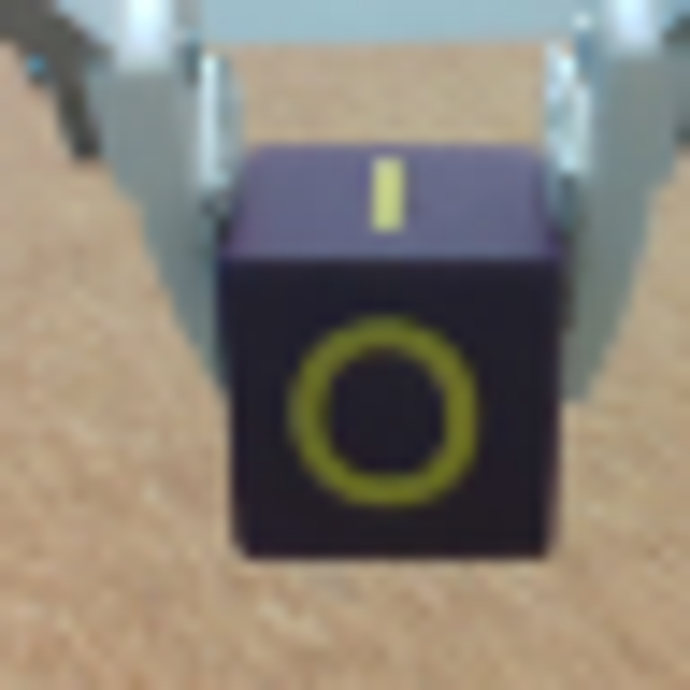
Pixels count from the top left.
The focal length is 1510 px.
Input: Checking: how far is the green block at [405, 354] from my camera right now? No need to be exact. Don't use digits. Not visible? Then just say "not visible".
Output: not visible
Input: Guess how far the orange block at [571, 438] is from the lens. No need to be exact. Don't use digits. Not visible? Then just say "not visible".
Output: not visible
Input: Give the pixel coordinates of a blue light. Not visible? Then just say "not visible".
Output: not visible
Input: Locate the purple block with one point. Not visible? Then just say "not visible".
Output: [395, 366]
